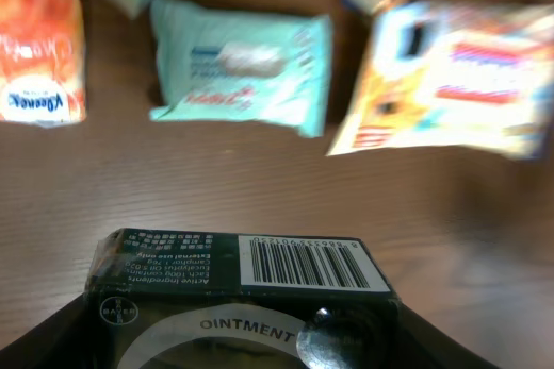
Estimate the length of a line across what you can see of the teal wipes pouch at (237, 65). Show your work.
Real span ≈ 6.8 cm
Opposite edges: (232, 120), (243, 13)
Span in the image = √((243 - 232)² + (120 - 13)²) = 108 px
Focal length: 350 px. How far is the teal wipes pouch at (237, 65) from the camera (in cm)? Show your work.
Depth = focal length · real span / span in the image = 350 · 6.8 / 108 = 22.0 cm
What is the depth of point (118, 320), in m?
0.068
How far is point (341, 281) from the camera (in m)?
0.069
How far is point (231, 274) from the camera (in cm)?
6.8
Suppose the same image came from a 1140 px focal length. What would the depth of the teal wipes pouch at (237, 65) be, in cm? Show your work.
Depth = focal length · real span / span in the image = 1140 · 6.8 / 108 = 71.8 cm
